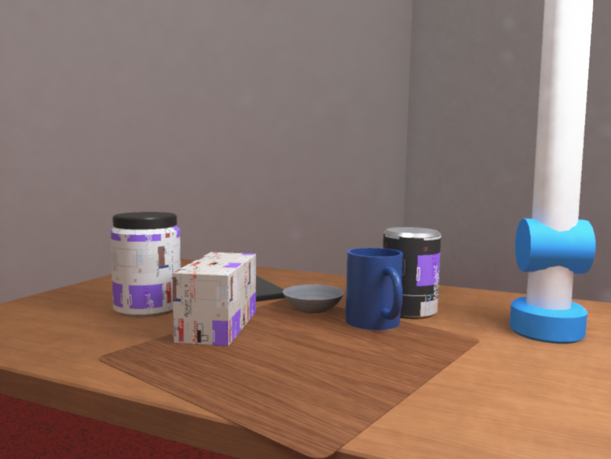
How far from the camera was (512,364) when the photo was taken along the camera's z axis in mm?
504

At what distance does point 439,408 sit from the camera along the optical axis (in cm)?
41.0

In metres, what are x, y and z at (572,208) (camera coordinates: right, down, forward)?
(0.296, -0.023, 0.562)

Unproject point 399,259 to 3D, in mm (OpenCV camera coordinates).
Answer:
(111, 36, 602)

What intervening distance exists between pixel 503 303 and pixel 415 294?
0.567 ft

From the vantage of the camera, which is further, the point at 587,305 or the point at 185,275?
the point at 587,305

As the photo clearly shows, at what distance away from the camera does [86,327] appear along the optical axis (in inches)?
23.59

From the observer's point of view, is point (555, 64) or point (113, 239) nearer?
point (555, 64)

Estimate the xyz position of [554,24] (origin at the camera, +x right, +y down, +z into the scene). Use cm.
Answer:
(27.1, -22.4, 55.3)

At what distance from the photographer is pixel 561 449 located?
0.35 m

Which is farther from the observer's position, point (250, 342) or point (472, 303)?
point (472, 303)

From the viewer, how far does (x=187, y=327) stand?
54.3 cm

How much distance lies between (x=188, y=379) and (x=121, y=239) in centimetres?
23.8

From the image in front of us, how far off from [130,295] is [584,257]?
20.87 inches

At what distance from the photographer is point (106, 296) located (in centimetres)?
73.5

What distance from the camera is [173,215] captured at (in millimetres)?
656

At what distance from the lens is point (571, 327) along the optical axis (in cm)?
55.9

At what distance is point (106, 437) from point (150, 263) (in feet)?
4.89

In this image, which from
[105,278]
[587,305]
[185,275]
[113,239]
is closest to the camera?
[185,275]

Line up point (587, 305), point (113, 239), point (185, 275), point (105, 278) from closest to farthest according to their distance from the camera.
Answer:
1. point (185, 275)
2. point (113, 239)
3. point (587, 305)
4. point (105, 278)

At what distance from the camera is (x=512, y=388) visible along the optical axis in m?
0.45

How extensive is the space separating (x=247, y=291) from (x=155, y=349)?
13.2 cm

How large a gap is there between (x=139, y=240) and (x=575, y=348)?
51.4 centimetres
